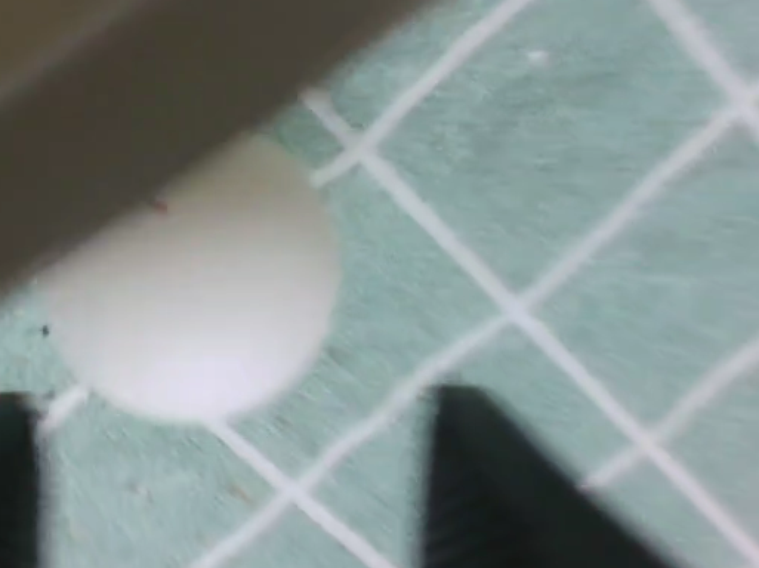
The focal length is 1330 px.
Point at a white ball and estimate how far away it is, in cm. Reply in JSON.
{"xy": [193, 295], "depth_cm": 15.7}
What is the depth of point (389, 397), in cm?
20.8
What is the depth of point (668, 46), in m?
0.197
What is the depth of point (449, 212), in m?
0.198
